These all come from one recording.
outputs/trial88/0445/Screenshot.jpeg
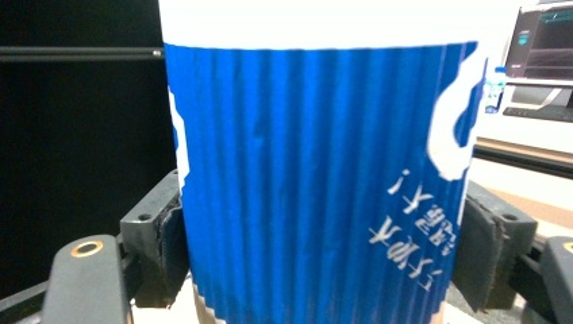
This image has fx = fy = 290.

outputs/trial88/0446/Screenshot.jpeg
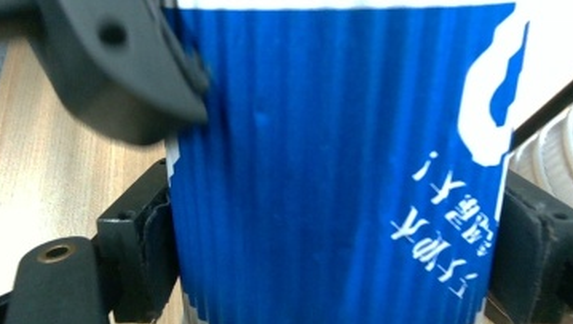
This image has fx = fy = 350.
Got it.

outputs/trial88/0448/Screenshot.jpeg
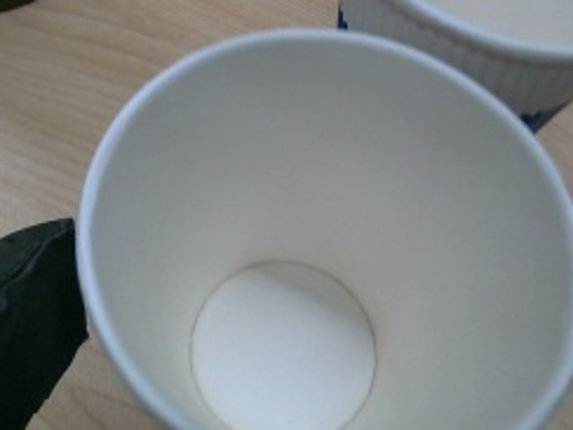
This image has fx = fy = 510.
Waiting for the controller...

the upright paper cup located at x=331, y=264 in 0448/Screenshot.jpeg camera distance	12.8 centimeters.
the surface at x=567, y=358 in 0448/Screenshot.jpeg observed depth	6.6 centimeters.
